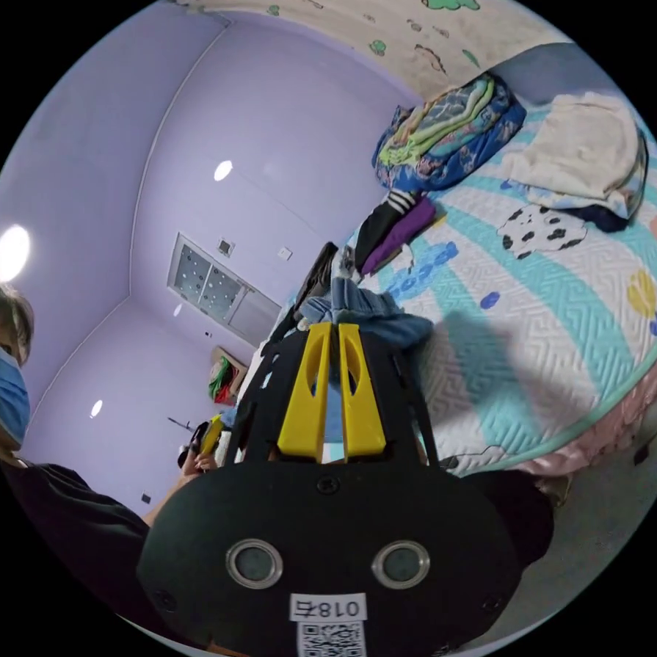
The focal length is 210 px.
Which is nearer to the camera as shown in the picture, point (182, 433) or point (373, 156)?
point (373, 156)

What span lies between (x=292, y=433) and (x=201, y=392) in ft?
9.62

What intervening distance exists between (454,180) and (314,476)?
2.514 ft

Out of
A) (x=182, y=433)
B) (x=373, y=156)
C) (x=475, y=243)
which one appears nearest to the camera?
(x=475, y=243)

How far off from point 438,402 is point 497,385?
0.07 meters

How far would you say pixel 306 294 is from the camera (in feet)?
2.67

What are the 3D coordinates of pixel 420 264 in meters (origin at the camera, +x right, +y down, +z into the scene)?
(0.213, -0.148, 0.438)

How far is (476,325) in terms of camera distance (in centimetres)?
23.2

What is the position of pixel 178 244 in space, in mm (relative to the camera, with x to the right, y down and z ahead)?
(-1514, -832, 1678)

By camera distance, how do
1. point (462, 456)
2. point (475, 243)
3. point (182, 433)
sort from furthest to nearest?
point (182, 433) > point (475, 243) > point (462, 456)

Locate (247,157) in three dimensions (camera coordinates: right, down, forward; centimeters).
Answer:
(-59.7, -123.3, 113.5)

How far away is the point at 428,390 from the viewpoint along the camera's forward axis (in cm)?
24.4

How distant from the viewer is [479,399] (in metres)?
0.18

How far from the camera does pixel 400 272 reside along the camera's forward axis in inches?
19.82

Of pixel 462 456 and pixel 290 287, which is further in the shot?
pixel 290 287

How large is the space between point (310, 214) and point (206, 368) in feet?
7.90

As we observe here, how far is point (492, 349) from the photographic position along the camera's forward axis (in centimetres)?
19.5

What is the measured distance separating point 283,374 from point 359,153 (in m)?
1.55

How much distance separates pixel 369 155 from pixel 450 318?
1392mm

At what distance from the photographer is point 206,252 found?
5.614ft

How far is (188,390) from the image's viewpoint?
224.9 cm

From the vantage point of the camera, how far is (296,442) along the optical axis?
0.06m

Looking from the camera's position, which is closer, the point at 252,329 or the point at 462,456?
the point at 462,456
